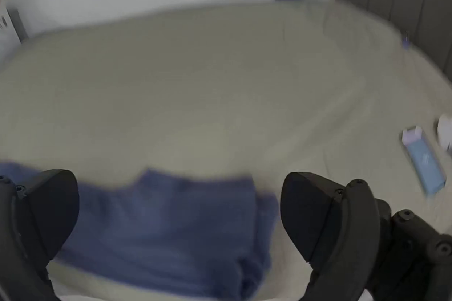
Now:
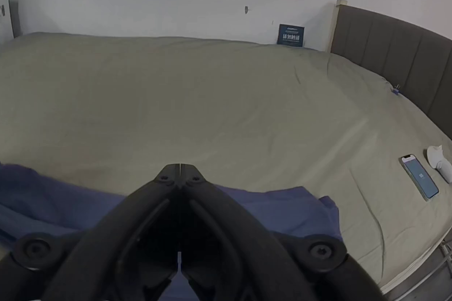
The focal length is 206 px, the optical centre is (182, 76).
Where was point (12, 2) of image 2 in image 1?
[11, 11]
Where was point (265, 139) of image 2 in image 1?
[224, 115]
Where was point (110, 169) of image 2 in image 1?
[79, 155]
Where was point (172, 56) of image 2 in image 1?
[156, 31]
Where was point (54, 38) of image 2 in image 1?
[54, 35]
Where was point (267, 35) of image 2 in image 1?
out of view
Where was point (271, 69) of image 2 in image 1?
[257, 28]
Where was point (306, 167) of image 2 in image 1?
[266, 147]
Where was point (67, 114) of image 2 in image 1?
[54, 110]
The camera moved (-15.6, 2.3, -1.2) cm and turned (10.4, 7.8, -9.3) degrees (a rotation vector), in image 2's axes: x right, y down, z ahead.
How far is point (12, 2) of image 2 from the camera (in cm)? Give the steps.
Match in image 1: (11, 11)
Lens distortion: too large to triangulate
Depth by eye ≈ 116.1 cm
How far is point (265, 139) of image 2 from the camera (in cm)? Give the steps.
Match in image 1: (224, 115)
Lens distortion: too large to triangulate
Depth by eye ≈ 38.5 cm
